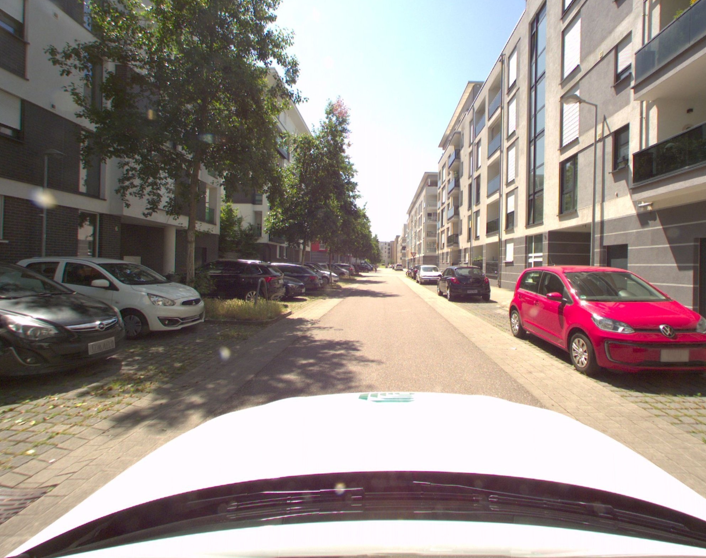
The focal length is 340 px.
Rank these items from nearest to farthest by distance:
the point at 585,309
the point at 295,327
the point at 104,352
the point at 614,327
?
the point at 614,327, the point at 585,309, the point at 104,352, the point at 295,327

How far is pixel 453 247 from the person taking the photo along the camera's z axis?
3508 cm

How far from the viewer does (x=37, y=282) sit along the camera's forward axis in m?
5.46

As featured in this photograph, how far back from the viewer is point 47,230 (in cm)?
1164

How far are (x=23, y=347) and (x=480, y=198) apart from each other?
1048 inches

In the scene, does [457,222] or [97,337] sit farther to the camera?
[457,222]

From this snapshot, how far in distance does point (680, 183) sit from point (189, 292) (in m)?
11.4

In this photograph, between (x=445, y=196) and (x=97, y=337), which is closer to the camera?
(x=97, y=337)

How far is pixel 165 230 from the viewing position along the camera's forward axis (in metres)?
17.9

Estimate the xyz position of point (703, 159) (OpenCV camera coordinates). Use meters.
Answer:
(7.67, -2.56, 6.77)

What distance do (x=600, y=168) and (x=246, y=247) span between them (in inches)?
916

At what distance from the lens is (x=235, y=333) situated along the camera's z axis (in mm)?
7562

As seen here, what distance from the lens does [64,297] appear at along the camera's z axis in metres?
5.13

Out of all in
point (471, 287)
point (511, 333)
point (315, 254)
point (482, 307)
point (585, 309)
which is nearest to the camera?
point (585, 309)

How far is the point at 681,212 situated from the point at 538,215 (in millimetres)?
9838

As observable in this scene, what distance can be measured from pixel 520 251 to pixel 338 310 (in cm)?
1220

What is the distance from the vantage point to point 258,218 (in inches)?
1311

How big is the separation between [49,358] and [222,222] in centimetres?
2044

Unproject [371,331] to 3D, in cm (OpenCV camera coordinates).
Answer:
(44, 114, 767)

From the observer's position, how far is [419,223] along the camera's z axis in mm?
73165

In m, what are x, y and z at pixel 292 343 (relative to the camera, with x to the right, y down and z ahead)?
(-1.14, 1.21, 6.84)

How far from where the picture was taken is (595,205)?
11.3 metres

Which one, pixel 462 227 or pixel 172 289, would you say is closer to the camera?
pixel 172 289
